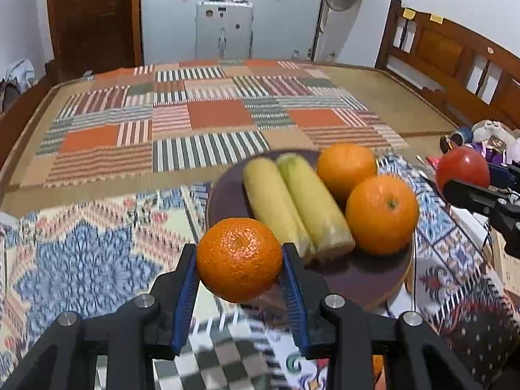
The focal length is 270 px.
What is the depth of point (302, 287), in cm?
8.6
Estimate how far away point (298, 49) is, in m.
2.057
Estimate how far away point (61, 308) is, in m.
0.163
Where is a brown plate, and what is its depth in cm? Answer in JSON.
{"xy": [363, 278], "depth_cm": 19.3}
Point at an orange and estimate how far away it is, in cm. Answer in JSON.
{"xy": [239, 253], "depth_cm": 10.0}
